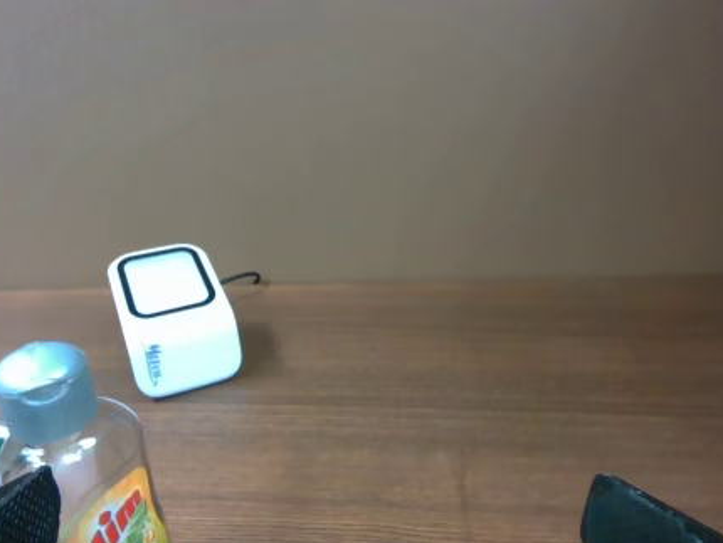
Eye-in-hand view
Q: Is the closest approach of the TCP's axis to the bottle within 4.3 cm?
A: No.
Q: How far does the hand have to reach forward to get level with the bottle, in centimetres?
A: 8.1
